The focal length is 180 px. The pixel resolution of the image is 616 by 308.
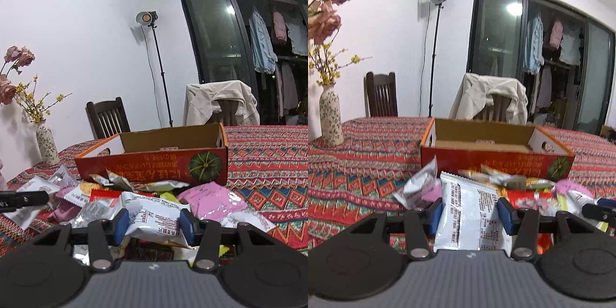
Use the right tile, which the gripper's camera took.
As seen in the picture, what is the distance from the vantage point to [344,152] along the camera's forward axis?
0.412 m

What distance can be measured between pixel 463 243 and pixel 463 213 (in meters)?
0.024

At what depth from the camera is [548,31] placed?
7.140 feet

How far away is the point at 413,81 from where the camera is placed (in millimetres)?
1583

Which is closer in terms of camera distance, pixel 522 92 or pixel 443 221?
pixel 443 221

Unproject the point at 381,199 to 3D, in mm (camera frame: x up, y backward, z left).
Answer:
(-76, -271, 137)

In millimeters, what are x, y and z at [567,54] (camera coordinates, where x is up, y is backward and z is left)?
(1805, -2382, -1840)

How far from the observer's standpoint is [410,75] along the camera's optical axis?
4.844 feet

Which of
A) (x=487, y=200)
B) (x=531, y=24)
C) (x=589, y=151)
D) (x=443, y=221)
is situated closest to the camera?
(x=443, y=221)

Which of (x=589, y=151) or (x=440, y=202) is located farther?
(x=589, y=151)

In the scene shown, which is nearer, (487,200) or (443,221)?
(443,221)

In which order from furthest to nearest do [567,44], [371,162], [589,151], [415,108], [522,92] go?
[567,44]
[415,108]
[522,92]
[589,151]
[371,162]

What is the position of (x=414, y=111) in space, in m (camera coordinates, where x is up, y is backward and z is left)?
(0.439, -1.734, 0.486)

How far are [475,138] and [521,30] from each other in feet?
6.705

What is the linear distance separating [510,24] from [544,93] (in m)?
1.832

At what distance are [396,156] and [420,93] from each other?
5.120 feet

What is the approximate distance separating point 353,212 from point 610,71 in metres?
3.312

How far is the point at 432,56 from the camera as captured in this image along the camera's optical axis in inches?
66.18

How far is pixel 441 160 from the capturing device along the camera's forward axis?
319 millimetres

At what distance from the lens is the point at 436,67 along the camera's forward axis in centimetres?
176.6

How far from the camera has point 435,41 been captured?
162.0 cm

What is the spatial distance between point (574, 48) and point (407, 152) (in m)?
3.459

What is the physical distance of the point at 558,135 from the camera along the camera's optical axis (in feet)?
2.395
